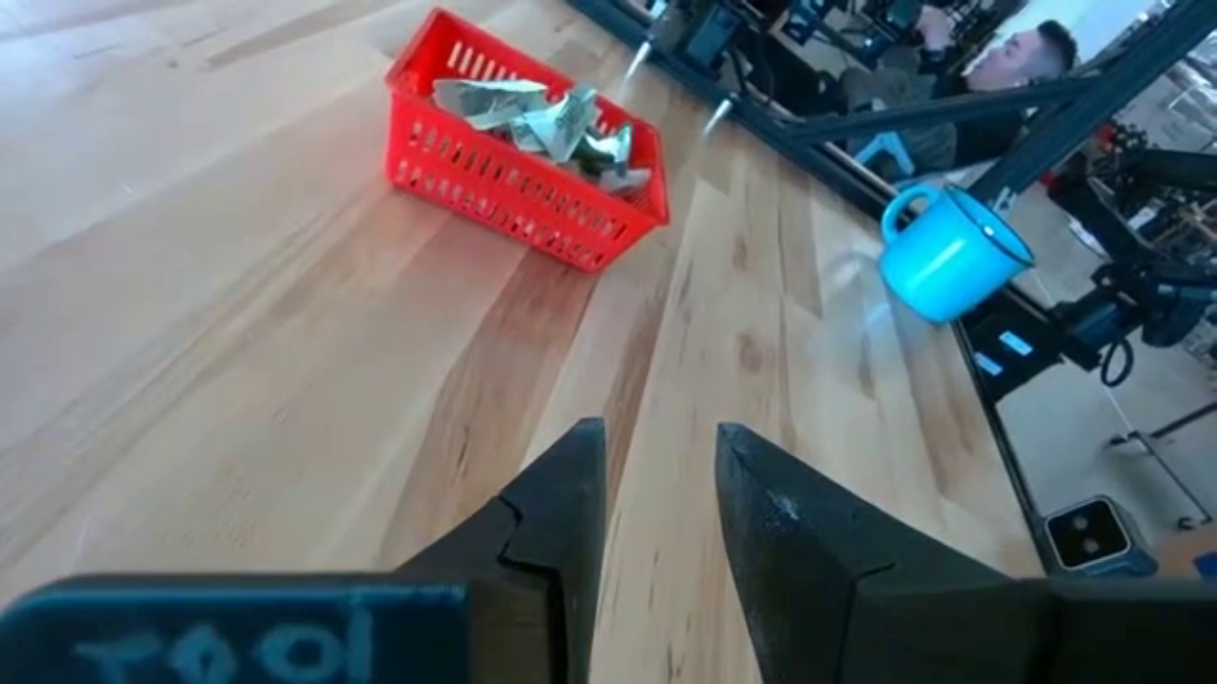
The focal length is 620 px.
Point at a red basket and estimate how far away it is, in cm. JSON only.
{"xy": [449, 162], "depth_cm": 30.0}
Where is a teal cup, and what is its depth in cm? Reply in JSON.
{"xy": [957, 255], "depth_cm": 56.4}
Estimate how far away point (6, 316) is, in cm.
18.8
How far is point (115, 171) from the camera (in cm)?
24.1
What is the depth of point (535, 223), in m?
0.33
